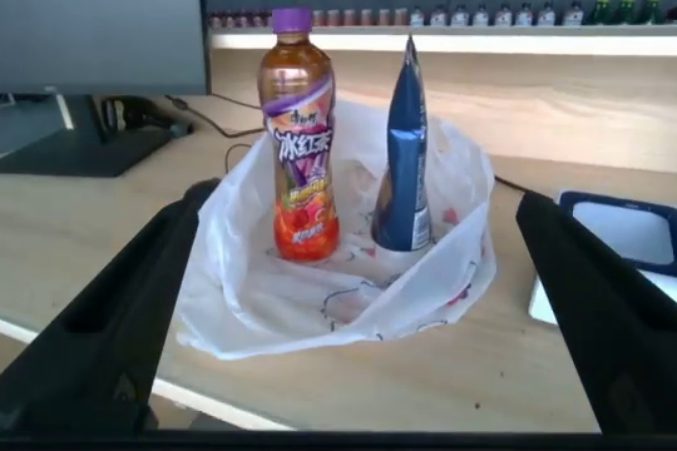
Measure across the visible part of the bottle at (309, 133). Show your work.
Physical size ≈ 5.0 cm
Opposite edges: (271, 135), (333, 133)
Size in pixels = sqrt((333 - 271)^2 + (135 - 133)^2) = 62 px
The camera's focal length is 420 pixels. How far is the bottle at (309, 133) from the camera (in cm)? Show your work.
Depth = focal length * physical size / size in pixels = 420 * 5.0 / 62 = 33.9 cm
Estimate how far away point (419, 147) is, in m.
0.306
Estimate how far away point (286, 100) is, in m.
0.320
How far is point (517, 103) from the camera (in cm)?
58.2
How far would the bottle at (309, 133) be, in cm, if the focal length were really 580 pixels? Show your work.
Depth = focal length * physical size / size in pixels = 580 * 5.0 / 62 = 46.8 cm
